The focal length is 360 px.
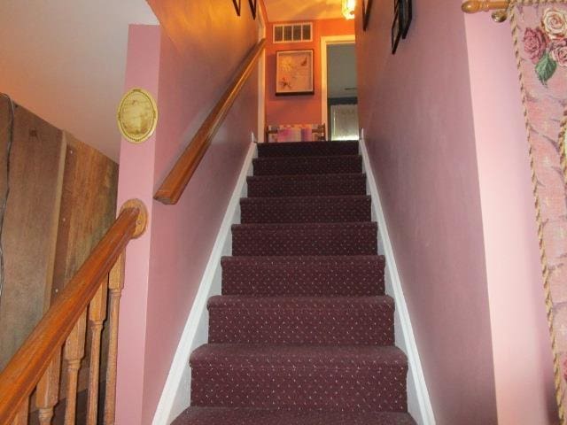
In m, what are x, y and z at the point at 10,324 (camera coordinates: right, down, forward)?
(-1.13, 0.47, 1.51)

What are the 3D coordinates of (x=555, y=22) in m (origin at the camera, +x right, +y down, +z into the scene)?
(0.60, -0.42, 0.80)

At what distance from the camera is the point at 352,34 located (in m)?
4.82

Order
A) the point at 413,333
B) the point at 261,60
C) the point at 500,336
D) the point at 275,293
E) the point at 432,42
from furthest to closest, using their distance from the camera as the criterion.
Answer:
1. the point at 261,60
2. the point at 275,293
3. the point at 413,333
4. the point at 432,42
5. the point at 500,336

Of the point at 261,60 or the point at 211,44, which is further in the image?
the point at 261,60

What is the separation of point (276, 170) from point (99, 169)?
1.38 m

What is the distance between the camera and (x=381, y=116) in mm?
2213

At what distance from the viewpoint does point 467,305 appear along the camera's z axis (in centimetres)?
92

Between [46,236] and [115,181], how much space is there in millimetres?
630

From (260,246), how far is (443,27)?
1462 millimetres

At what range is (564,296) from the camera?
2.38 ft

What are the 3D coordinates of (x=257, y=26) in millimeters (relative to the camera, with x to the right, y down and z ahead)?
(-277, -1973, 3840)

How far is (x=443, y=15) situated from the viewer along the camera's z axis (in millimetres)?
1047

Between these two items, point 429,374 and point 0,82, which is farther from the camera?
point 0,82

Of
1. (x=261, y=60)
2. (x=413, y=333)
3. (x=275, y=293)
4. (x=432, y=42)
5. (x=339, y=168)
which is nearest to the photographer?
(x=432, y=42)

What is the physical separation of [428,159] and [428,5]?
1.67 feet

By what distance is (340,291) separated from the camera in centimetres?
186

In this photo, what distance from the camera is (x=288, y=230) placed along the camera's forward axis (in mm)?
2152

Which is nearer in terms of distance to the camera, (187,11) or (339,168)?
(187,11)

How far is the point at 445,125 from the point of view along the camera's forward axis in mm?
1046

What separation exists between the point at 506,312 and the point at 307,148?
2.59 metres

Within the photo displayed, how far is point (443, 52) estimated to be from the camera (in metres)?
1.05

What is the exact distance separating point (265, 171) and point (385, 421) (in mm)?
2098
